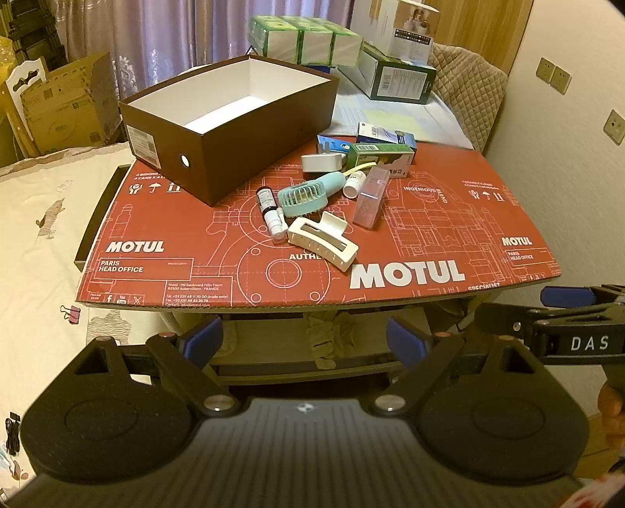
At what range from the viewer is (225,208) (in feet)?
1.325

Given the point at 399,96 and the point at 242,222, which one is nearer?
the point at 242,222

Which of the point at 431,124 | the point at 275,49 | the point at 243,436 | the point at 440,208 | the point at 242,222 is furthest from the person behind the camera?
the point at 431,124

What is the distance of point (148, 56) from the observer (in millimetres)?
1289

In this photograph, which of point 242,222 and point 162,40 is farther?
point 162,40

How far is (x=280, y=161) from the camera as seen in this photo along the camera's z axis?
49.0 centimetres

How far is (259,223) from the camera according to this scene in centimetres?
39.2

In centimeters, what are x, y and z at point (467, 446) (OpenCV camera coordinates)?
(3.2, 3.9, 4.1)

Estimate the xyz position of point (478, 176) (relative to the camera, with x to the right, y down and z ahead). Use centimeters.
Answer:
(38.3, -16.0, 55.2)

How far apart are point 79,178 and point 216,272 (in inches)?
35.68

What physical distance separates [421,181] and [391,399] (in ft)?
1.676

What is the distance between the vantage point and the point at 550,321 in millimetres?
105

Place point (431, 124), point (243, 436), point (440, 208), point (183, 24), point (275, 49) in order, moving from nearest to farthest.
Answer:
point (243, 436) < point (440, 208) < point (275, 49) < point (431, 124) < point (183, 24)

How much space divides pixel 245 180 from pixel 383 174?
0.688 ft

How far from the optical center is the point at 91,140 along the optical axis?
966 mm

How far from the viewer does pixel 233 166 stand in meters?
0.396

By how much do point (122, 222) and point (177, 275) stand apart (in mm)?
142

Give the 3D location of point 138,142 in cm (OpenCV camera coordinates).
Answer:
(-28.9, -18.4, 41.9)

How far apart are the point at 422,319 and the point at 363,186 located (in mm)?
543

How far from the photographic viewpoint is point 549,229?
79.2cm

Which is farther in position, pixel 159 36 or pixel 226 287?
pixel 159 36

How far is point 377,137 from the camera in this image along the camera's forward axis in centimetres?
51.3

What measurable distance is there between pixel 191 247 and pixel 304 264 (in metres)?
0.146
